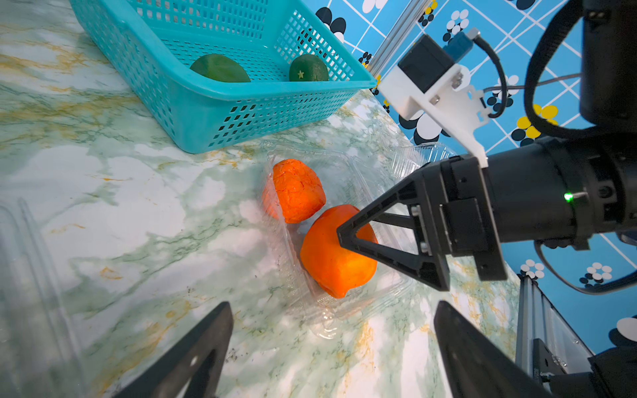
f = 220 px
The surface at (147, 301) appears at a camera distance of six inches.
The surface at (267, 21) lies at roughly seventeen inches from the camera.
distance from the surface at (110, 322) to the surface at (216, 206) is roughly four inches
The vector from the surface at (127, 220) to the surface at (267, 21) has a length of seventeen inches.
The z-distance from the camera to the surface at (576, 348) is nineteen inches.
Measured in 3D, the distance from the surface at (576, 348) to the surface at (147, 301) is thirty-one inches.
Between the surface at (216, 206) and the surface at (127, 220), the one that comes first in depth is the surface at (127, 220).
